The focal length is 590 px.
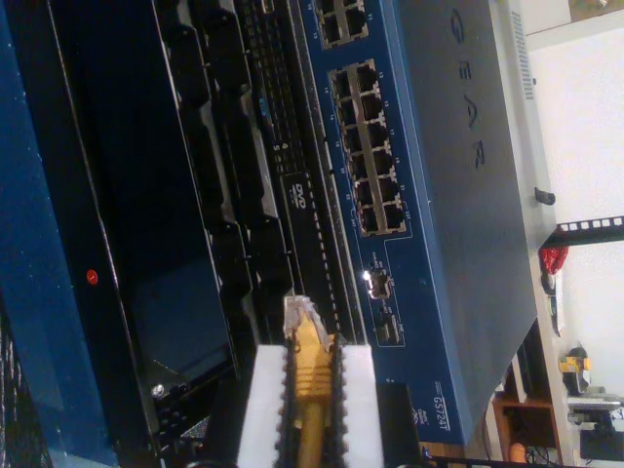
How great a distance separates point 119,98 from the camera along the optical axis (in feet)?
1.236

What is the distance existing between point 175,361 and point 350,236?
243 mm

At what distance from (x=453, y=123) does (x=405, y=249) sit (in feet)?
0.316

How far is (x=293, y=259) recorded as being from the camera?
321mm

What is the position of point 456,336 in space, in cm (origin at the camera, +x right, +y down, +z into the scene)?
(7.2, 5.5, 31.3)

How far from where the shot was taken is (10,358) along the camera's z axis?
33.3 centimetres

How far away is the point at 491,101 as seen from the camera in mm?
432

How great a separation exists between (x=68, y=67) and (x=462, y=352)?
30.5 centimetres

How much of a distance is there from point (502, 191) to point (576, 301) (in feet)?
7.550

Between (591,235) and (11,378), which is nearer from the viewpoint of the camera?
(11,378)

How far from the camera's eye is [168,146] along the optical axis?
35.8 cm

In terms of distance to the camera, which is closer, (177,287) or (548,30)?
(177,287)

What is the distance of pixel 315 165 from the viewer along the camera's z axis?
305mm

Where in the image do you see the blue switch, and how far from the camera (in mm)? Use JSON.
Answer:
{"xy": [449, 215], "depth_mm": 328}

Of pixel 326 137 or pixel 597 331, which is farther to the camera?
pixel 597 331

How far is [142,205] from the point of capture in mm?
405

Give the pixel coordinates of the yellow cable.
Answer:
[312, 389]

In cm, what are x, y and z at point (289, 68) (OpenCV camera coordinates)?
(-1.5, -8.3, 30.1)

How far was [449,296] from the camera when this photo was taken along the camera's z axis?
1.024 feet
